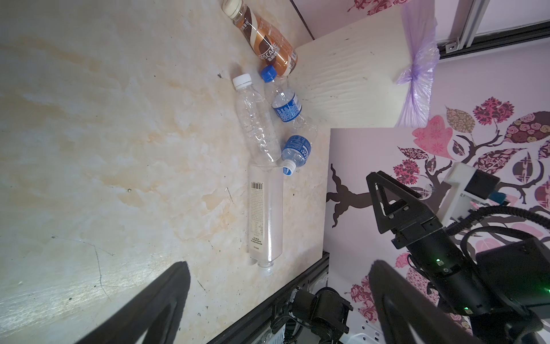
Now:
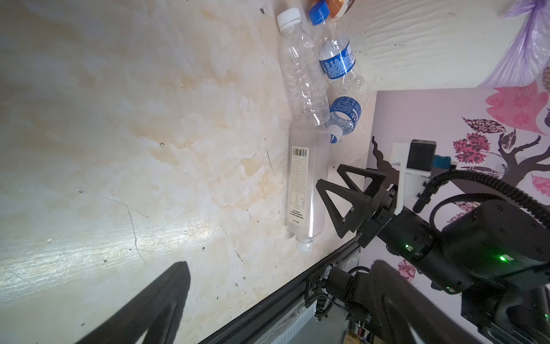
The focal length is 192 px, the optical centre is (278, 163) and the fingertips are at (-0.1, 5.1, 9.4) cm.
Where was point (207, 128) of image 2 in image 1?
[171, 173]
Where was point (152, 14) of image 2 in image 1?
[125, 90]
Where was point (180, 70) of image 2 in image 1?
[147, 128]
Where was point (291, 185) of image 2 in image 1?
[250, 214]
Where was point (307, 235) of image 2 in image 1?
[266, 259]
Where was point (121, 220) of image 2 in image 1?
[88, 260]
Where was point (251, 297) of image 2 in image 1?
[214, 326]
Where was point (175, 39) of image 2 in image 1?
[144, 106]
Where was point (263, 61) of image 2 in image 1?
[221, 114]
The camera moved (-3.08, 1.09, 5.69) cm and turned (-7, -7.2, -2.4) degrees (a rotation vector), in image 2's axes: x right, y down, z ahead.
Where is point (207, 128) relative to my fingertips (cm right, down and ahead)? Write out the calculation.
Same point in image 1: (171, 173)
Lens distortion: small, but non-square pixels can throw off triangulation
Depth ≈ 21.8 cm
Right of the camera ≈ -8.0 cm
Down from the camera ≈ -3.7 cm
From the fingertips = (right, down, depth) - fingertips = (-8.0, -3.7, 21.8) - (-0.1, 5.1, 9.4) = (-7.9, -8.8, 12.4) cm
Between the fingers? no
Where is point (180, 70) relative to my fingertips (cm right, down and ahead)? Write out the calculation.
Same point in image 1: (147, 128)
Lens distortion: small, but non-square pixels can throw off triangulation
Depth ≈ 18.8 cm
Right of the camera ≈ -9.6 cm
Down from the camera ≈ -8.5 cm
From the fingertips = (right, down, depth) - fingertips = (-9.6, -8.5, 18.8) - (-0.1, 5.1, 9.4) = (-9.5, -13.6, 9.4) cm
Between the fingers? no
